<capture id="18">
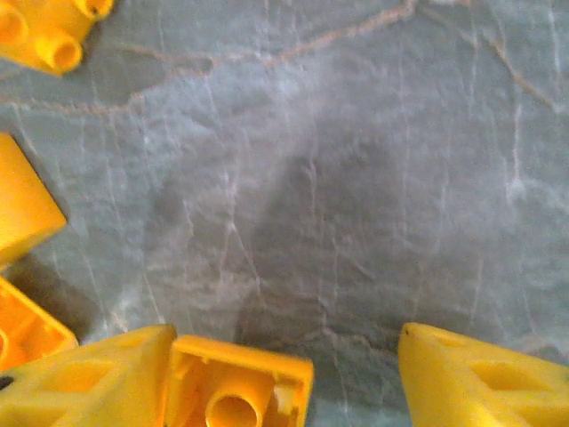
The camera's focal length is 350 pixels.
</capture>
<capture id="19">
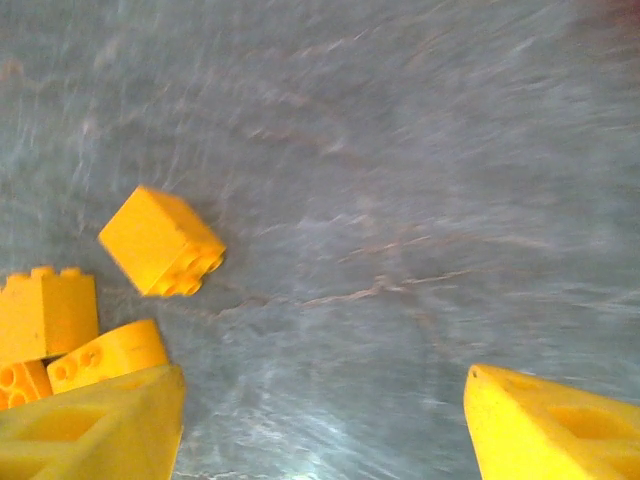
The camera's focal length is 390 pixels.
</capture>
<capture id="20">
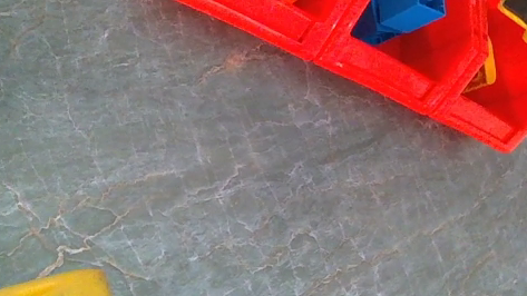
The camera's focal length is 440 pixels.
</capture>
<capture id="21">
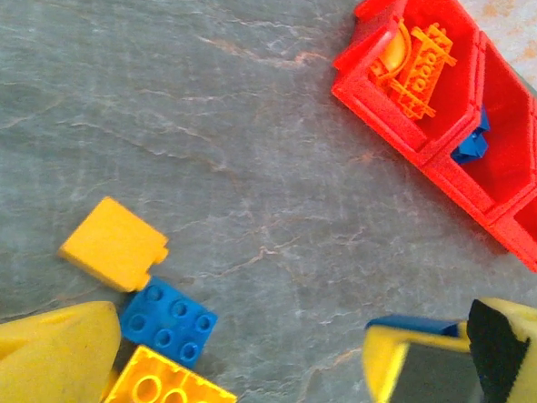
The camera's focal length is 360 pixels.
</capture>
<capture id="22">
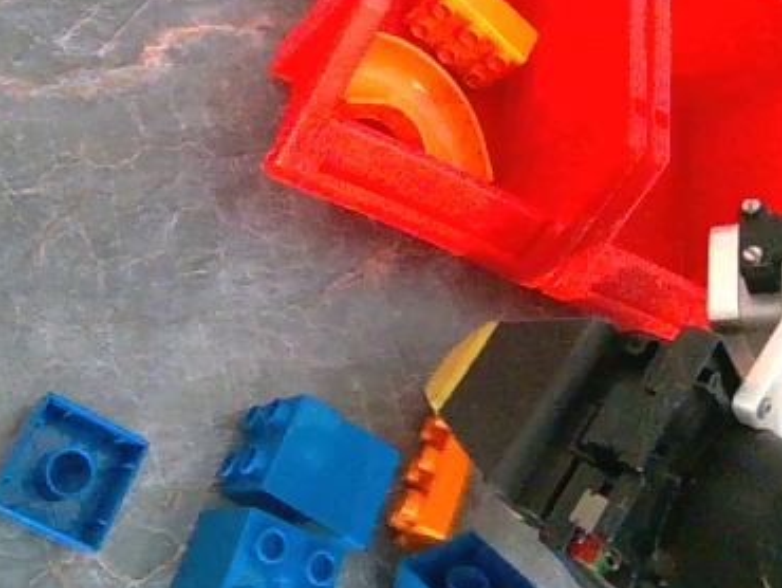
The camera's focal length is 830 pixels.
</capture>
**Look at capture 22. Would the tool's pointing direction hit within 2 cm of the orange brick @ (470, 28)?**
Nope.

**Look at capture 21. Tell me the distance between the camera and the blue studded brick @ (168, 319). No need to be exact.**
The range from the camera to the blue studded brick @ (168, 319) is 19 cm.

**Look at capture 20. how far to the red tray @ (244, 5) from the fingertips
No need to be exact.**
The gap from the gripper tips to the red tray @ (244, 5) is around 21 cm.

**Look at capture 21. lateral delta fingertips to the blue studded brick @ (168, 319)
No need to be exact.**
Centering the tool tip on the blue studded brick @ (168, 319) calls for a sideways translation of 7 cm left.

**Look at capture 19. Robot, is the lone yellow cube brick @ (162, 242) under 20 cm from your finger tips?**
Yep.

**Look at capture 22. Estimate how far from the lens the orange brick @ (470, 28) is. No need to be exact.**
The estimated depth of the orange brick @ (470, 28) from the camera is 34 cm.

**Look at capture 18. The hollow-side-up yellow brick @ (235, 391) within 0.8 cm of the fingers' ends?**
Nope.

